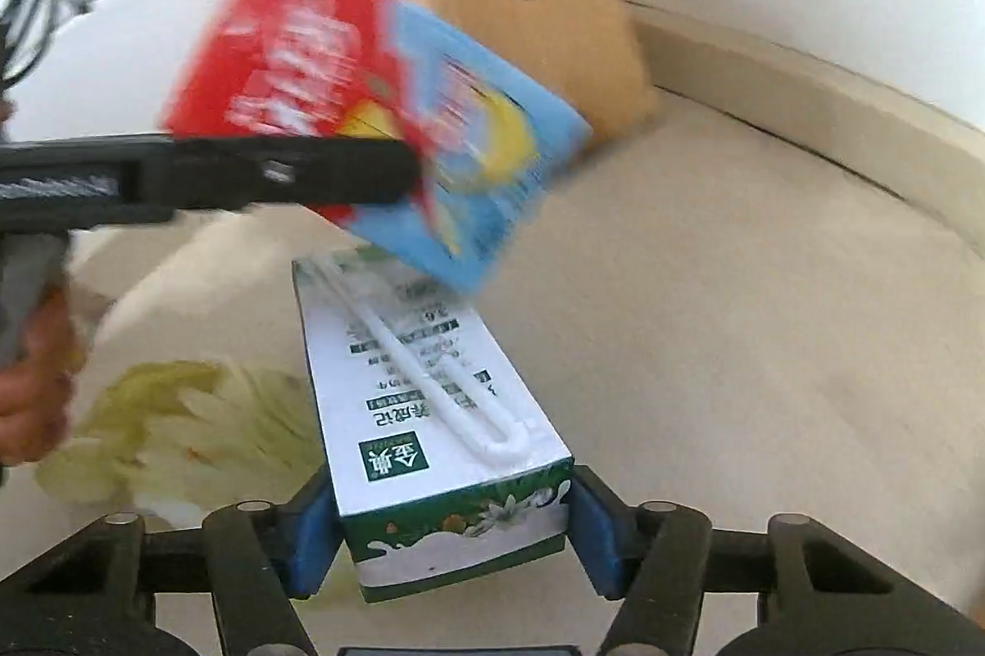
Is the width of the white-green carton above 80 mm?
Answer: no
